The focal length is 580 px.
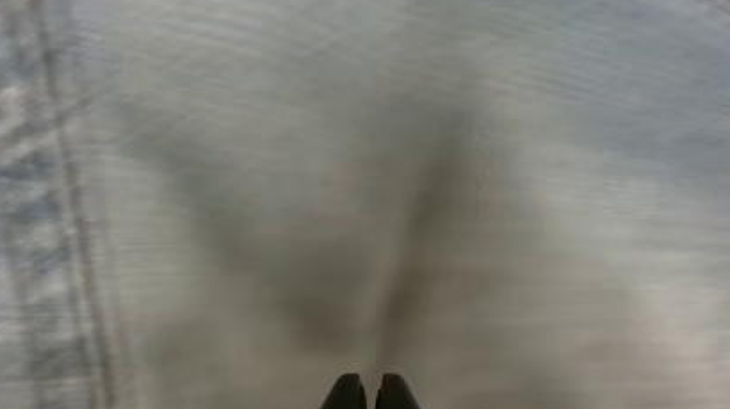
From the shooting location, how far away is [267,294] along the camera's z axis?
0.401 feet

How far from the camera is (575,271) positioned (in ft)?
0.570

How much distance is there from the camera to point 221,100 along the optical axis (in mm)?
114

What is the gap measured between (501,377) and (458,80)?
0.083m

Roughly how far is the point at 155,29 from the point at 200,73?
11 millimetres

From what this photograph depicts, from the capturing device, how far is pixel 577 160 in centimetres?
17.1

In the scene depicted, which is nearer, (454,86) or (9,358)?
(9,358)

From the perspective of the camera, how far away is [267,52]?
117 mm

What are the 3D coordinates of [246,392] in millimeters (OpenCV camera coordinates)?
(-25, 39, 121)

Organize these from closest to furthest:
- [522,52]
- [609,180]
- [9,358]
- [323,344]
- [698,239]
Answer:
[9,358], [323,344], [522,52], [609,180], [698,239]

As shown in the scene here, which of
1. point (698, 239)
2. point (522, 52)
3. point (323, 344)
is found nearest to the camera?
point (323, 344)

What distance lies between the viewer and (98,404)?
4.17 inches

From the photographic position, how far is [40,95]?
0.099 metres

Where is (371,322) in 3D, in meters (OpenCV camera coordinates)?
(0.002, 0.028, 0.137)

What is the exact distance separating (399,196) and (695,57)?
13.2cm

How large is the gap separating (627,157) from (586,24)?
4.6 cm

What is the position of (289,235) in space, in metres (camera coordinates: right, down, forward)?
(-0.016, 0.007, 0.124)

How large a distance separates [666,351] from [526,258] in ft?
0.238

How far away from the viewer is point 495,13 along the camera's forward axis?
147 mm

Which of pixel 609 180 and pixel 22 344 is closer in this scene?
pixel 22 344

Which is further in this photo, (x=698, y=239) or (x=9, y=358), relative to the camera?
(x=698, y=239)

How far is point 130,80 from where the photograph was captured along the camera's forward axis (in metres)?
0.105

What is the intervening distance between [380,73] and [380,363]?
6.9 centimetres
